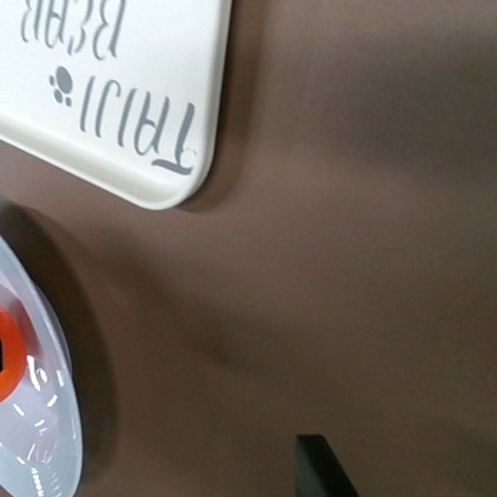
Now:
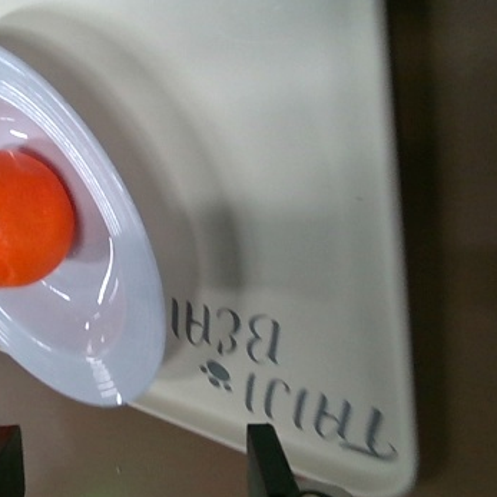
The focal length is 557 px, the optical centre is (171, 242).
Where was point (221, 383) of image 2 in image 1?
[63, 96]
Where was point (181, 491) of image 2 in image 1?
hidden
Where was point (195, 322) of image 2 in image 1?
[54, 15]
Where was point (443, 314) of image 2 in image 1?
out of view
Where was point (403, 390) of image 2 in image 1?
[217, 63]
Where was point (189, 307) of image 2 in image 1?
out of view
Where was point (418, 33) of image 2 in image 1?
out of view
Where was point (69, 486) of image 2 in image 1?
out of view
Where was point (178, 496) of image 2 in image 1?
hidden
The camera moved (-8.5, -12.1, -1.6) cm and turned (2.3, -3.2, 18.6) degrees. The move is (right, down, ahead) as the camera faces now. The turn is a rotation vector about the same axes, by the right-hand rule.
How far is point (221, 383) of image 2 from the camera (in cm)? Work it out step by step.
Same point in image 1: (63, 96)
Lens distortion: small
With the camera's turn undone = (63, 96) rotated by (-2.3, 3.2, -18.6) degrees = (59, 157)
Parallax in y = 157 - 383 = -226 px
Pixels from centre = 157 - 242 = -85 px
Depth = (focal length * move down - pixels from centre * move ahead) / parallax = (557 * (-12.1) - (-85) * (-1.6)) / (-226) = (-6739.7 - 136) / (-226) = -6875.7 / (-226) = 30.4 cm
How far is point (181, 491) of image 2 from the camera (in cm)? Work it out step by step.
Same point in image 1: hidden, so can't triangulate
Estimated depth ≈ 39.5 cm
